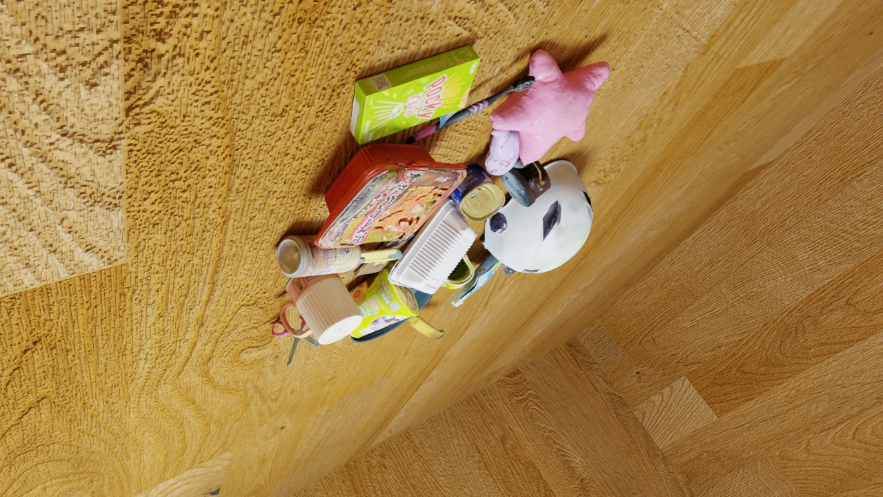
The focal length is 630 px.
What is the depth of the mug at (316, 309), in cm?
100.0
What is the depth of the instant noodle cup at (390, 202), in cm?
83.8
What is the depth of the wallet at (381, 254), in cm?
105.1
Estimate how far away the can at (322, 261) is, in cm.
90.6
